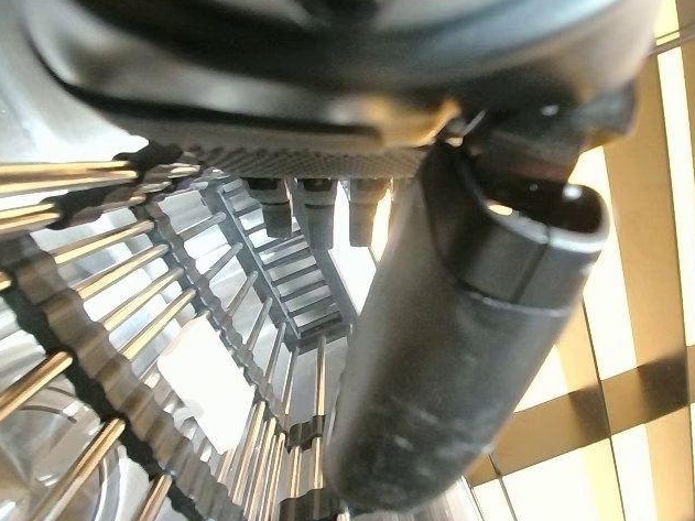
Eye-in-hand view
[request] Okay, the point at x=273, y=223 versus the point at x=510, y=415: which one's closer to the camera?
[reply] point at x=510, y=415
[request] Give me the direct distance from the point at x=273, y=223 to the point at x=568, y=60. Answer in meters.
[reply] 0.133
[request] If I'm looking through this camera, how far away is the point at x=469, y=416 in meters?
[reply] 0.057
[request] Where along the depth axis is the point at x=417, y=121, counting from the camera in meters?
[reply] 0.052
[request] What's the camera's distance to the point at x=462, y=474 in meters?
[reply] 0.066
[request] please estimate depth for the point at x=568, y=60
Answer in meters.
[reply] 0.042
